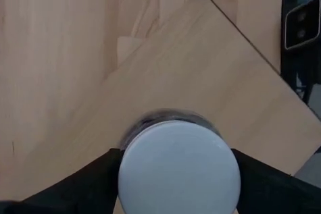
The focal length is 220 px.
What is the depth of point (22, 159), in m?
0.22
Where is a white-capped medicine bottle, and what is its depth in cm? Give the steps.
Location: (179, 182)
Edge pixels: (118, 175), (240, 175)
Size in the image = 240 - 118 = 122 px
Real size ≈ 4.7 cm
Distance from the camera = focal length * real size / size in the image = 220 * 4.7 / 122 = 8.5 cm
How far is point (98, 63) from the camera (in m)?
0.22
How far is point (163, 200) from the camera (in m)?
0.08
